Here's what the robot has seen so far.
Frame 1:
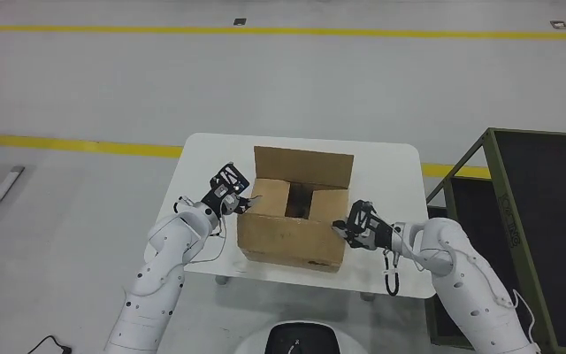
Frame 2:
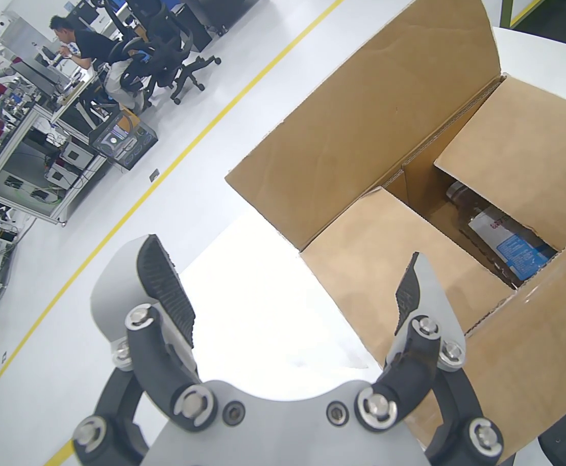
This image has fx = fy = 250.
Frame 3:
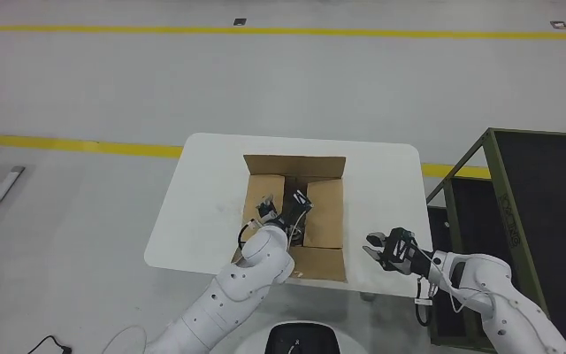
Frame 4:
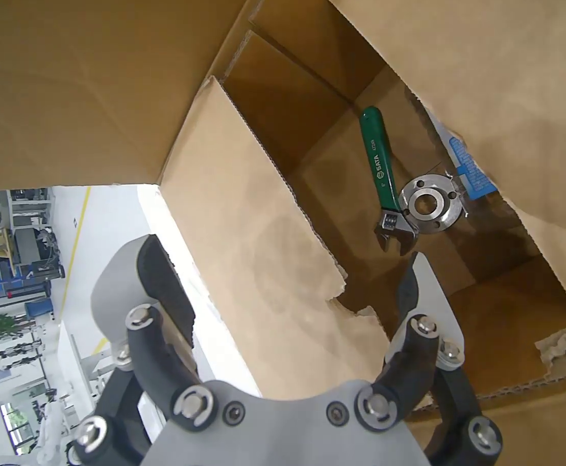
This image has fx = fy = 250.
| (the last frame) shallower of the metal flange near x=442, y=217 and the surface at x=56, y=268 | metal flange near x=442, y=217 |
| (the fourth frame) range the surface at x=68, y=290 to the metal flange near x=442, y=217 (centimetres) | 504 |
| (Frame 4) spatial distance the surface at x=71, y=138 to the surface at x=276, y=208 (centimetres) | 14 |
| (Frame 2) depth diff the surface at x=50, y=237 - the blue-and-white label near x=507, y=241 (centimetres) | 259 |
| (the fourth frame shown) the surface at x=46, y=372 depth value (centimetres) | 351 |
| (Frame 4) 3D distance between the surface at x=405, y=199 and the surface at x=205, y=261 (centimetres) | 20 |
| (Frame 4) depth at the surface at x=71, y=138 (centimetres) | 15 |
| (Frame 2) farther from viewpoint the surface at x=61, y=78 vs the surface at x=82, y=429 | surface at x=61, y=78 |
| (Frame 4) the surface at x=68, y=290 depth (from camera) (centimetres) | 371 |
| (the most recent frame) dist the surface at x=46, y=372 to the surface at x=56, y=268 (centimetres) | 163 |
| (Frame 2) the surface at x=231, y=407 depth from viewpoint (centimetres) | 6 |
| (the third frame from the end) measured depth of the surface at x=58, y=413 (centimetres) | 155 |
